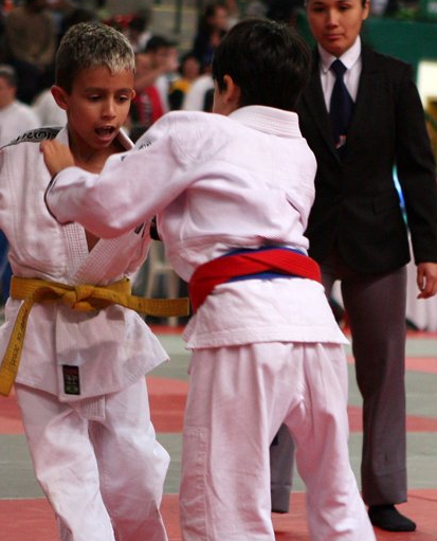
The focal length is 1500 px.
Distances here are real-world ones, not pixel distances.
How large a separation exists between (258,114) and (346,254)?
6.06 feet

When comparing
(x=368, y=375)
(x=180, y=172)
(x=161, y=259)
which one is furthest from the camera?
(x=161, y=259)

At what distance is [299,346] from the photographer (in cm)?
331

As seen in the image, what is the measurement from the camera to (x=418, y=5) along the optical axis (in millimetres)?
20093

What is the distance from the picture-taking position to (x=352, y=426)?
792 cm

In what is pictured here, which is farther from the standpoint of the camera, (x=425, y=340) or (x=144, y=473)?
(x=425, y=340)

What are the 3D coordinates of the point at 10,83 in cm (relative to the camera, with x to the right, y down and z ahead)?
(-186, -168, 1344)

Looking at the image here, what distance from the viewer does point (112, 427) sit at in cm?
369

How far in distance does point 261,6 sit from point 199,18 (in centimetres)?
200

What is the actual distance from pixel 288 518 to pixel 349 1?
1.83 metres

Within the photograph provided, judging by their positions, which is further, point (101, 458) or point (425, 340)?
point (425, 340)

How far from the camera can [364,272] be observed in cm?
518

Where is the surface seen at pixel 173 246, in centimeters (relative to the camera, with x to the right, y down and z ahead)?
(-10, -5, 337)

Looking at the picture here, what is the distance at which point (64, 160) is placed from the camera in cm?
349

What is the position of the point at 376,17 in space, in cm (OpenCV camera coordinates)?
(209, -335, 2006)

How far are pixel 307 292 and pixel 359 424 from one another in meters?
4.78

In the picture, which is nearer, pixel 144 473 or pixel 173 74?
pixel 144 473

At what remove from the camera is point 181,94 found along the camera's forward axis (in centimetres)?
1508

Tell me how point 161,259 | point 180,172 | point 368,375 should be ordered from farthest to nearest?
point 161,259 > point 368,375 > point 180,172

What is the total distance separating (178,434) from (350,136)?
8.07ft

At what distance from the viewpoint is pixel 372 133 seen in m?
5.26

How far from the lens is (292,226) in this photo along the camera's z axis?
3359 millimetres

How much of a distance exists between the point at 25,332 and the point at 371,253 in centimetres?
183
